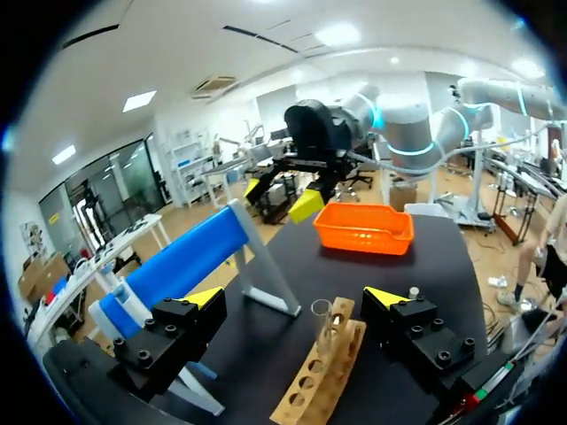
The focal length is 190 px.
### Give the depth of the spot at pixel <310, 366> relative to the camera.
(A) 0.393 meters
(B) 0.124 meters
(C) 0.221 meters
C

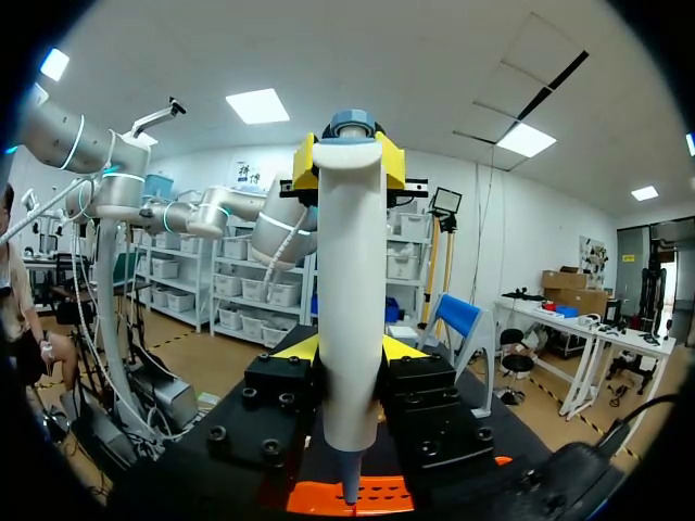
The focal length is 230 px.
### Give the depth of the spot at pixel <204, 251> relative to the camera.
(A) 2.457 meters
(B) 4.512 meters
A

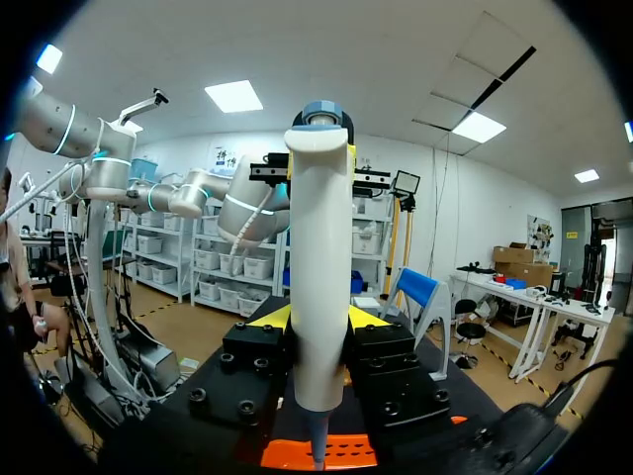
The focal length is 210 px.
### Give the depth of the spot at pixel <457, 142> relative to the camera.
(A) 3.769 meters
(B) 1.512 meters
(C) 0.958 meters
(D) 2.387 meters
D

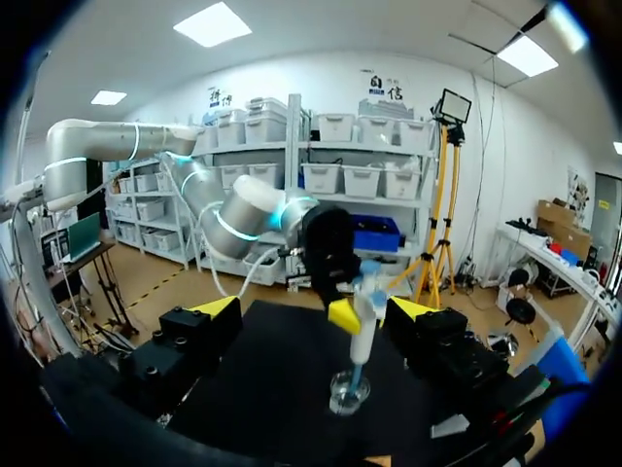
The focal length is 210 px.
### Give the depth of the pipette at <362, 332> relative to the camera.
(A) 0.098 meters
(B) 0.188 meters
B

